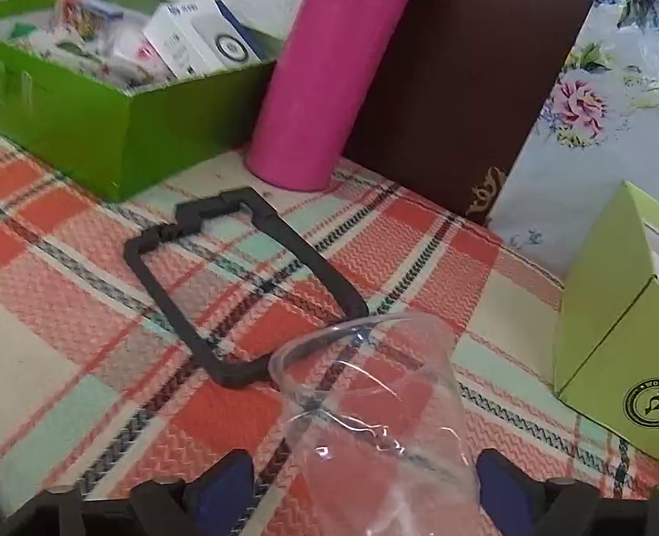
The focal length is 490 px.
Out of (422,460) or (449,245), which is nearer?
(422,460)

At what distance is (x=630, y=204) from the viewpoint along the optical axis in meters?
0.266

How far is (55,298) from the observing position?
0.198 meters

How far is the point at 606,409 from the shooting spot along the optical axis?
0.221m

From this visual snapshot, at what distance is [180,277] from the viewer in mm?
227

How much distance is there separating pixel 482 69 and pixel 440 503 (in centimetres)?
28.6

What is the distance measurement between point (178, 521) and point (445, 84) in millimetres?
336

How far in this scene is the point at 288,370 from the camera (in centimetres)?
20.1

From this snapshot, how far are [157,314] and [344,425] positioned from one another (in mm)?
95

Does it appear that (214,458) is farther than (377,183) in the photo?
No

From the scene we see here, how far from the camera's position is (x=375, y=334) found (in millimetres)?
232

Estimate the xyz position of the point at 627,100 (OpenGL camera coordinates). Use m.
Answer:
(0.198, 0.122, -0.276)

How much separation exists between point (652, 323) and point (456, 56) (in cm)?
23.1

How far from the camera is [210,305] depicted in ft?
0.719

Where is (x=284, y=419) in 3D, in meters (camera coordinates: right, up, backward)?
(-0.018, -0.059, -0.184)

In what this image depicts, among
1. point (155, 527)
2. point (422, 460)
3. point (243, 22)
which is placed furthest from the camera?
point (243, 22)

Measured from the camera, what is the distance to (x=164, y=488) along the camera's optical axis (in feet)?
0.299
